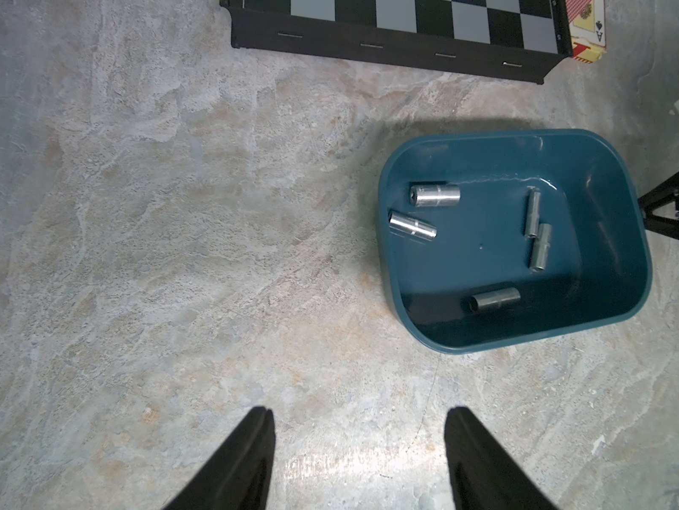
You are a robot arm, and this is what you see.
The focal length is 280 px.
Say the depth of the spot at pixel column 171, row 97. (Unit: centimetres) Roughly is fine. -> 28
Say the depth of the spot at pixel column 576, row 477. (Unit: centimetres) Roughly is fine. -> 26
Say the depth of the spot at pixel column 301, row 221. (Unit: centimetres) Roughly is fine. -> 28
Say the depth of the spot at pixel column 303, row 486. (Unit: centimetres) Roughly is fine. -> 24
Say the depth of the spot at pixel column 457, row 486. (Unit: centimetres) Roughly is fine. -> 8
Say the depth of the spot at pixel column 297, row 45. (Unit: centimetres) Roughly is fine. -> 29
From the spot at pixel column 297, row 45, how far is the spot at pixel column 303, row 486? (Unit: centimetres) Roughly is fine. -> 38
